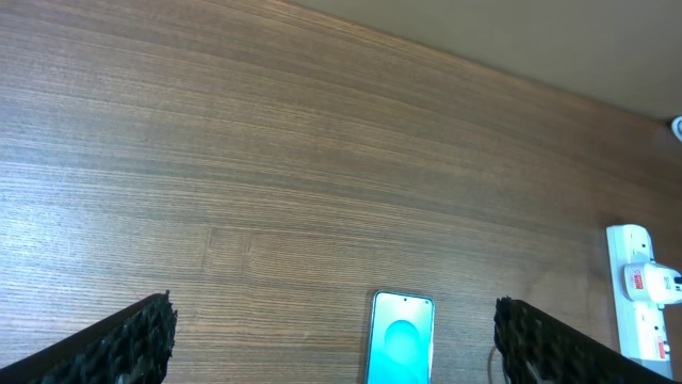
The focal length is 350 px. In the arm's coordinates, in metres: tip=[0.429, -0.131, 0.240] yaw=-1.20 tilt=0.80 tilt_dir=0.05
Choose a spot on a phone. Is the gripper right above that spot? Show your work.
Phone: at (401, 324)
Spot straight below the gripper: (257, 300)
Gap right in the picture ≈ 0.147 m
Gap up in the picture ≈ -0.024 m
Picture right, in the arm's axes = (cos(yaw), sin(yaw)) = (cos(-1.20), sin(-1.20)) = (0.362, -0.932)
Picture up, in the arm's axes = (-sin(yaw), cos(yaw)) = (0.932, 0.362)
Move = gap right × picture right + gap up × picture up = 0.147 × (0.362, -0.932) + (-0.024) × (0.932, 0.362) = (0.031, -0.146) m
Goal = tip + move = (0.429, -0.131) + (0.031, -0.146) = (0.460, -0.277) m
Length of the move = √(0.031² + (-0.146)²) = 0.149 m
Lined up (within 0.02 m)? 0.149 ≥ 0.02, so no
